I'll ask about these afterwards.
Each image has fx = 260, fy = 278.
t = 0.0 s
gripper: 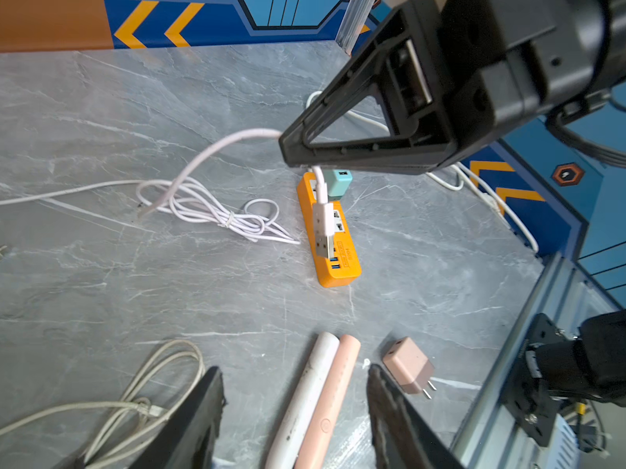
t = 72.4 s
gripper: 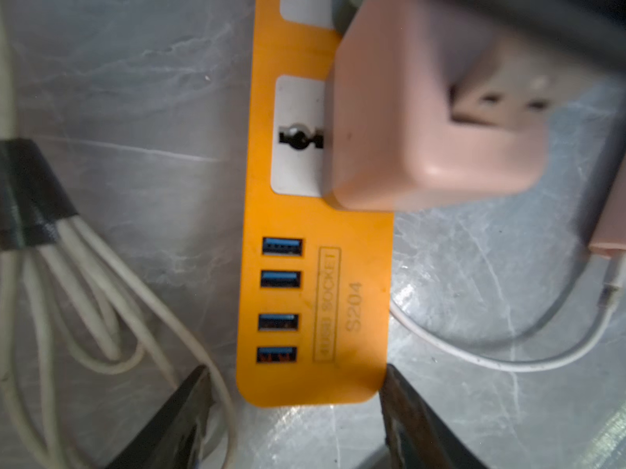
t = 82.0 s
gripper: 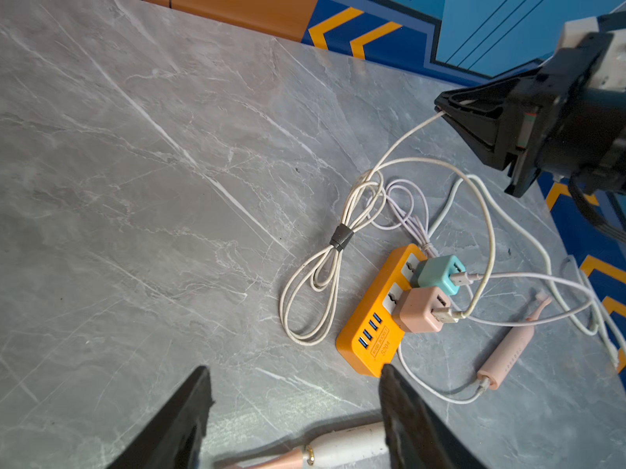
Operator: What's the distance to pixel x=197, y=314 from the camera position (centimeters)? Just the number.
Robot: 24.4
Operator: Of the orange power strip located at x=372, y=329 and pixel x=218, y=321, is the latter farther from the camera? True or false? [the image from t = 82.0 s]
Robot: false
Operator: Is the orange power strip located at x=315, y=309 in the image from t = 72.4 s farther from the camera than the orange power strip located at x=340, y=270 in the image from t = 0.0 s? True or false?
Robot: false
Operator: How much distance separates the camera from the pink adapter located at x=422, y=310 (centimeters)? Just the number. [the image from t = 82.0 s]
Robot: 27.0
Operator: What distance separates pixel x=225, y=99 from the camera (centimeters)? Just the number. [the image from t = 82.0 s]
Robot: 32.6
